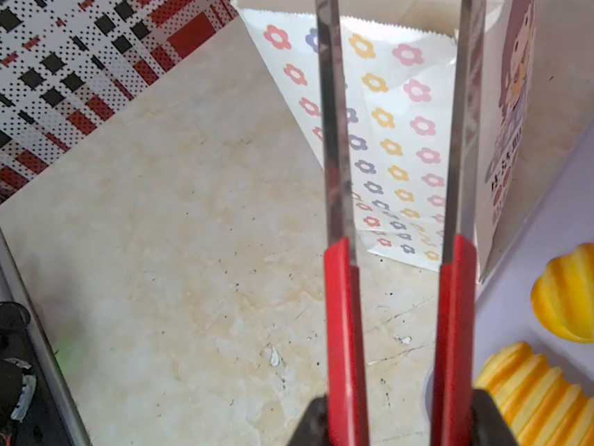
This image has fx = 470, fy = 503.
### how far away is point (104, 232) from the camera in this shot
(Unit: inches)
It's 23.3 inches away.

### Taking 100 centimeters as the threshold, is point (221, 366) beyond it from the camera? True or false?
false

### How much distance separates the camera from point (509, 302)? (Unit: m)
It's 0.370 meters away.

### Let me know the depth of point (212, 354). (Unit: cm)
46.8 centimeters, roughly.

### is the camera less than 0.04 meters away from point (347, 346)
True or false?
false

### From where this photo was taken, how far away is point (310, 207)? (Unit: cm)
Close to 49.5 centimeters.

